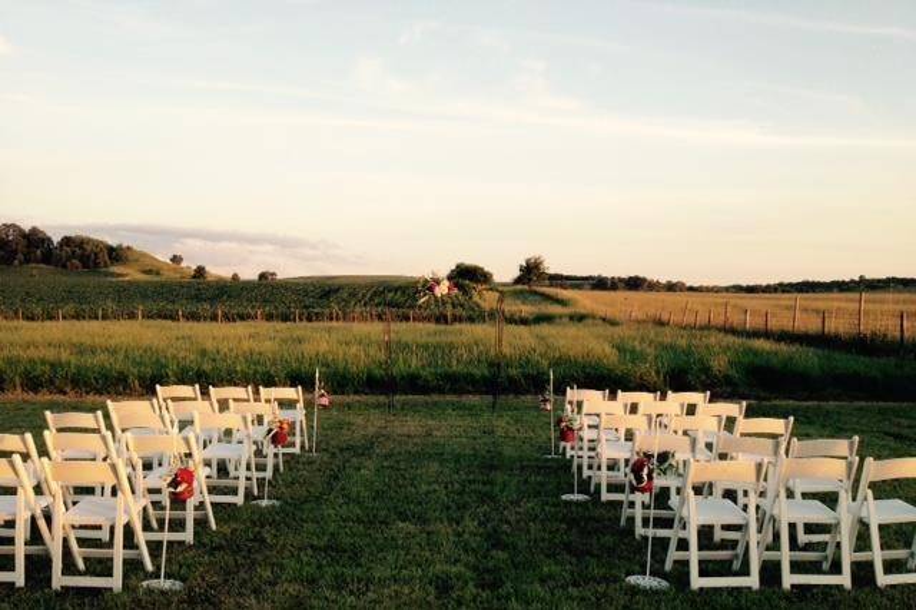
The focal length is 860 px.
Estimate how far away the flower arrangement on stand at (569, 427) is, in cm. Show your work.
Edge pixels: (569, 414), (569, 444)
Real span ≈ 32.0 cm
Apparent span = 444 - 414 = 30 px
Depth = focal length * real span / apparent span = 860 * 32.0 / 30 = 917.3 cm
